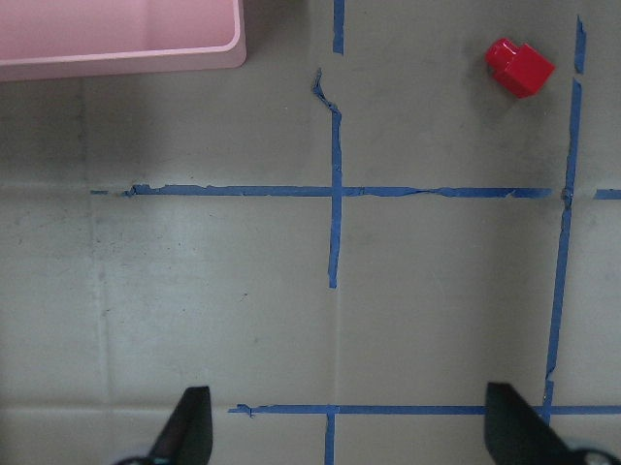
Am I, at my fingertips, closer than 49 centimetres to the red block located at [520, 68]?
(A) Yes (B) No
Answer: (A)
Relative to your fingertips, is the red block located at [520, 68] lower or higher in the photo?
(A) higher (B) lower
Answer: (A)
